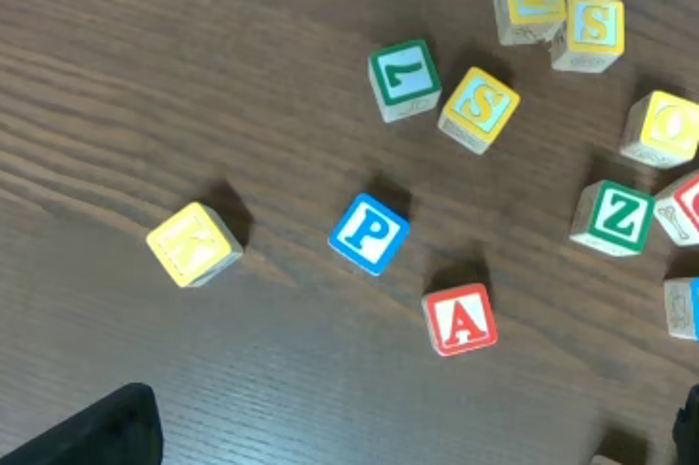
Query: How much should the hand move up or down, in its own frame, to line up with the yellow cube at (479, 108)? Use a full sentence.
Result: For the arm to point straight at the yellow cube at (479, 108), its up/down shift in the gripper frame is 24 millimeters down.
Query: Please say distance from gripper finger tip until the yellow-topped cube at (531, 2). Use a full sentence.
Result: Distance from the claw tips to the yellow-topped cube at (531, 2) is estimated at 273 millimeters.
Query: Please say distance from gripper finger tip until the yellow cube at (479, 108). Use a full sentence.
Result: Distance from the claw tips to the yellow cube at (479, 108) is estimated at 236 millimeters.
